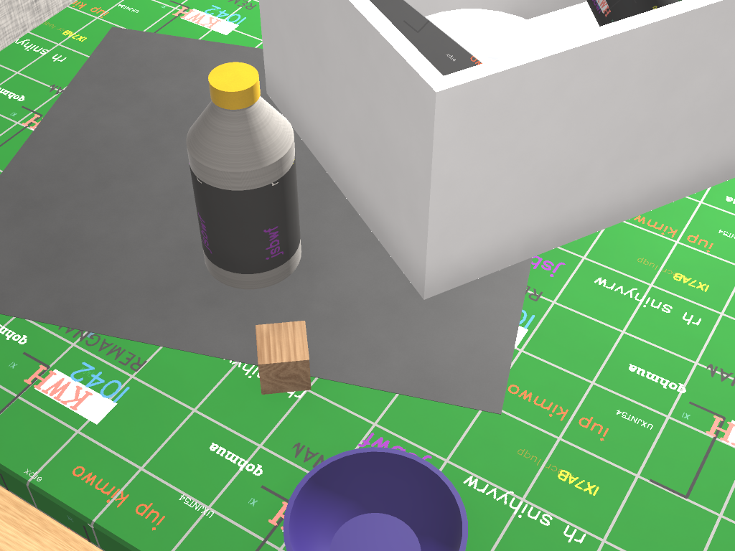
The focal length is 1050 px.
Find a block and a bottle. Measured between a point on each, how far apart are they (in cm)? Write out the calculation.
Block: at (283, 357), depth ≈ 62.9 cm
Bottle: at (245, 182), depth ≈ 64.0 cm
Gap in the image plane ≈ 10.9 cm
Depth gap = 64.0 - 62.9 = 1.1 cm
Straight-line distance = √(gap in the image plane² + depth gap²) = √(10.9² + 1.1²) = 11.0 cm
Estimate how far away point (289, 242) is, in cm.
69.7
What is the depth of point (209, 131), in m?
0.633
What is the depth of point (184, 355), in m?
0.668
